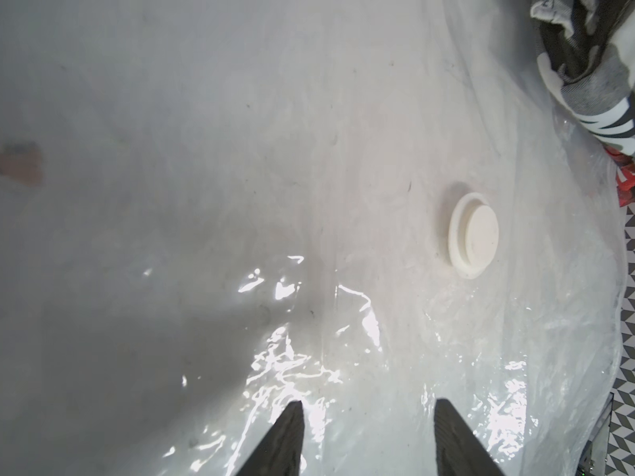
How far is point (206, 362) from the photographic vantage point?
10.3cm

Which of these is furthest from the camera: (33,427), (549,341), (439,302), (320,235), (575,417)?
(575,417)

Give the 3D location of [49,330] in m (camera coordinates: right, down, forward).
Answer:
(-0.074, 0.024, 0.080)

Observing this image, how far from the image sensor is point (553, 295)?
0.29 metres

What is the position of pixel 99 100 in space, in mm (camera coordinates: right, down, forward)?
(-63, -37, 82)

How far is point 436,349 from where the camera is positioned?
0.18 metres

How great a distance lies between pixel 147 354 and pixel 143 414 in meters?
0.02

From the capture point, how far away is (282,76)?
110 millimetres

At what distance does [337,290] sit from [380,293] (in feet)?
0.10

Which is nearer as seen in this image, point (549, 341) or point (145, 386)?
point (145, 386)

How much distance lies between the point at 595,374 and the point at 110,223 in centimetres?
64.9

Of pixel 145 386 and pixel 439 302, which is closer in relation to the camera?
pixel 145 386

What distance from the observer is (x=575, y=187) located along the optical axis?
0.31 metres

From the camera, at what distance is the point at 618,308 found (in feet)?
1.56

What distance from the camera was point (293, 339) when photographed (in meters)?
0.12

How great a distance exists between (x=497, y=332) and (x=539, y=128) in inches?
7.45

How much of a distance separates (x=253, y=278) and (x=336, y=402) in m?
0.08

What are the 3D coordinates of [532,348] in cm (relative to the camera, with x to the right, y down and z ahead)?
(22.5, 10.9, 26.3)

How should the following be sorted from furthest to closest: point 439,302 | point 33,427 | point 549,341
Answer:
point 549,341 → point 439,302 → point 33,427

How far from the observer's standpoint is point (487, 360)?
0.710 feet

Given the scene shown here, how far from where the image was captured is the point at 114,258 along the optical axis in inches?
3.40

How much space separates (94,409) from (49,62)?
93 millimetres

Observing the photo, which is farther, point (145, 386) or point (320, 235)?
point (320, 235)
